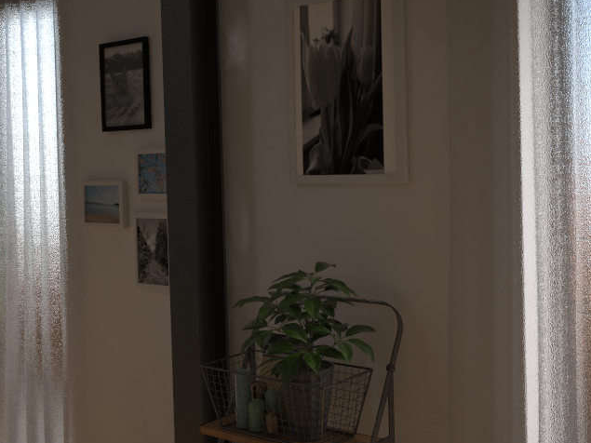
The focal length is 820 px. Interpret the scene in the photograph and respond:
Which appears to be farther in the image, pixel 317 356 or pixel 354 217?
pixel 354 217

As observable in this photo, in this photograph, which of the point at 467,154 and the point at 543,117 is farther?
the point at 467,154

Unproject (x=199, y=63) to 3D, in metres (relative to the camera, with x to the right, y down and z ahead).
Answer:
(-0.32, -0.52, 2.71)

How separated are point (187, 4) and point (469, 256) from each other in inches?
46.8

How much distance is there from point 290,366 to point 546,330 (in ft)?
2.15

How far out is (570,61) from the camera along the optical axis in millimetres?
2035

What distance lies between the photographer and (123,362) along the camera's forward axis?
3174 mm

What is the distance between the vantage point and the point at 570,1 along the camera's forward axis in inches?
79.5

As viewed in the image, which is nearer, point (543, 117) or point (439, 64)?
point (543, 117)

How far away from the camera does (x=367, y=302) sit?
2.44 metres

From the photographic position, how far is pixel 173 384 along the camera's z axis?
109 inches

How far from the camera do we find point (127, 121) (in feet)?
9.99

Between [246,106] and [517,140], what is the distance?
0.95 meters

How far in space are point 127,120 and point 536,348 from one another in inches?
66.2

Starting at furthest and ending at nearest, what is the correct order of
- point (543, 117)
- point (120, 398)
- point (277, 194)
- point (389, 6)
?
point (120, 398), point (277, 194), point (389, 6), point (543, 117)

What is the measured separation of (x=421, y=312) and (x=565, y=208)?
0.52m

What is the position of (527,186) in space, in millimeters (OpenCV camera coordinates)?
(593, -90, 2126)

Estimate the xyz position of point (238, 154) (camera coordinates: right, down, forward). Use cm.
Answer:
(-19, -22, 274)

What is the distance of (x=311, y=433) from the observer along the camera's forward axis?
225cm

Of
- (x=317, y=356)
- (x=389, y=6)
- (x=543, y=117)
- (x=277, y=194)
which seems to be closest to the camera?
(x=543, y=117)

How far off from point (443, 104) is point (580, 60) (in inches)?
16.2

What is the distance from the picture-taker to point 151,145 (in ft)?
9.82

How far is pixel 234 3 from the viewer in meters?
2.70
